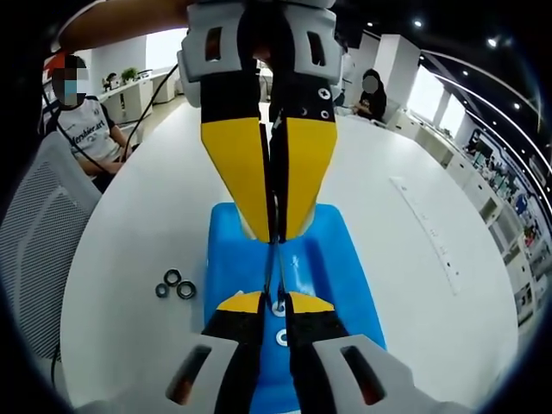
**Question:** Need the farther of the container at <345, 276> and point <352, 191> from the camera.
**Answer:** point <352, 191>

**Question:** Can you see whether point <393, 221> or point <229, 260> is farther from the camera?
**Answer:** point <393, 221>

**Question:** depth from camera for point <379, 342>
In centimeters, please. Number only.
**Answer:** 9.1

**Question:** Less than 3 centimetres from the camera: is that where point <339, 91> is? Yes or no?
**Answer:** no

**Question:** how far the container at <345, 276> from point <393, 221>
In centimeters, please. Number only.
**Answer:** 18.0

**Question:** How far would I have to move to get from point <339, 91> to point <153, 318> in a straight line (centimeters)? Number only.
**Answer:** 21.7

